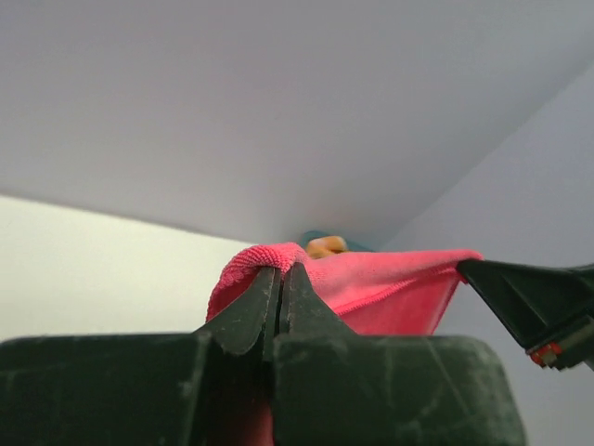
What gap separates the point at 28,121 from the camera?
513 mm

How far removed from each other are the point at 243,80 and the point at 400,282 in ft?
1.40

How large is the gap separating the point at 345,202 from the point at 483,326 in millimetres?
412

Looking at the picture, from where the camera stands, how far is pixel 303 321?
0.09 m

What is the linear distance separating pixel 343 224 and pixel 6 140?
0.68 m

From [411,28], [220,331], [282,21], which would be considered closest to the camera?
[220,331]

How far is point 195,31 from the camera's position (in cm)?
47.9

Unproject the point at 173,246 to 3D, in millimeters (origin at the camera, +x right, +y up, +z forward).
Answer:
(-255, -37, 732)

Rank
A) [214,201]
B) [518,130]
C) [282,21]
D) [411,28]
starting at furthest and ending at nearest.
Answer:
[518,130], [214,201], [411,28], [282,21]

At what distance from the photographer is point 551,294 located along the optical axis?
0.887ft

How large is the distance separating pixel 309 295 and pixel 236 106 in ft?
1.76

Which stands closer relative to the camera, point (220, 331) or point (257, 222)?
point (220, 331)

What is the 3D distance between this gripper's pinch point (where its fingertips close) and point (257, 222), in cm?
68.3

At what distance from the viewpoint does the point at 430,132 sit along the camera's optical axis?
29.19 inches

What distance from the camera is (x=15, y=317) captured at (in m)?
0.49

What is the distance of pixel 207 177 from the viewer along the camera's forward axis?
2.238 ft

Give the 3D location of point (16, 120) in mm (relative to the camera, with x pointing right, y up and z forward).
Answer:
(-401, 153, 508)

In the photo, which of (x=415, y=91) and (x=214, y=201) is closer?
(x=415, y=91)

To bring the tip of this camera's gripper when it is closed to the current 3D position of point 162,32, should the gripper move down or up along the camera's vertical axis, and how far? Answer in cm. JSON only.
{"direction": "up", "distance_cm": 27.2}

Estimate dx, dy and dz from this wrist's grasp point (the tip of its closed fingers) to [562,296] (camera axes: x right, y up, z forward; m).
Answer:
(0.200, -0.034, 0.116)

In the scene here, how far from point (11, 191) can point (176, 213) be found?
0.886ft

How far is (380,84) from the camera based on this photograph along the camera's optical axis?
2.031 feet

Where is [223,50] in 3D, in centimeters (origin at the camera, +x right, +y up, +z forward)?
(-10.8, 25.0, 50.8)

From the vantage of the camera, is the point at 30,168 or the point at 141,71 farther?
the point at 30,168

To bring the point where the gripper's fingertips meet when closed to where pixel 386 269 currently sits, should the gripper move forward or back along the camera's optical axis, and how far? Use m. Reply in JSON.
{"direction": "forward", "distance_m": 0.086}

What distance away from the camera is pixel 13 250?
546 millimetres

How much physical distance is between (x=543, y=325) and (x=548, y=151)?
2.063 ft
